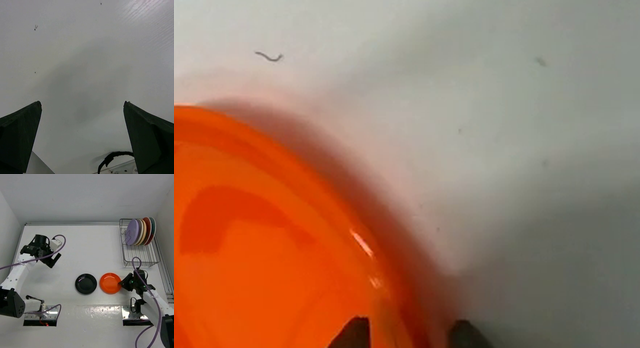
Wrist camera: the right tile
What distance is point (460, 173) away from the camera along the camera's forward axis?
0.13 metres

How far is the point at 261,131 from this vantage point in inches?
6.32

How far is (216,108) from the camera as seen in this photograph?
0.555 ft

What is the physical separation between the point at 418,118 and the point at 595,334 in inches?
2.43

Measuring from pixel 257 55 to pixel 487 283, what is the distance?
83mm

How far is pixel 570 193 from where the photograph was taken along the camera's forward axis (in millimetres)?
114

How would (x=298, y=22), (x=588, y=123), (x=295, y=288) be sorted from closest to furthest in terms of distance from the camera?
(x=588, y=123)
(x=298, y=22)
(x=295, y=288)

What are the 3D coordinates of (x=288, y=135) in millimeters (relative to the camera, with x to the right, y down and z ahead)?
(-32, -10, 155)

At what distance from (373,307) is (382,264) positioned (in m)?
0.01

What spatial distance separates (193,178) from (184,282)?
0.05 m

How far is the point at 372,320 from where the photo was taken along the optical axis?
14.6 centimetres

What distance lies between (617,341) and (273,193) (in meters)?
0.09

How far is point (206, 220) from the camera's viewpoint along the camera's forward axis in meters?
0.17

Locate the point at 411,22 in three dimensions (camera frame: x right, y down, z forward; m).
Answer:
(0.001, -0.031, 0.123)

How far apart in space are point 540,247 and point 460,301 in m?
0.03

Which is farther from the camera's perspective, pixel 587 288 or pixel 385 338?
pixel 385 338

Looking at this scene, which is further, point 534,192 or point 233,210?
point 233,210

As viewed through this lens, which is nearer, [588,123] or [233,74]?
[588,123]

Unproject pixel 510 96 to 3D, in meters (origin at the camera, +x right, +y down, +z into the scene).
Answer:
(0.021, -0.015, 0.116)

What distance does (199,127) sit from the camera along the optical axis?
153 millimetres

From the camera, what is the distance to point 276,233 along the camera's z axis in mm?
158

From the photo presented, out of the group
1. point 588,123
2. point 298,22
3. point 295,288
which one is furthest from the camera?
point 295,288

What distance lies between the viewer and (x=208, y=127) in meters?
0.15
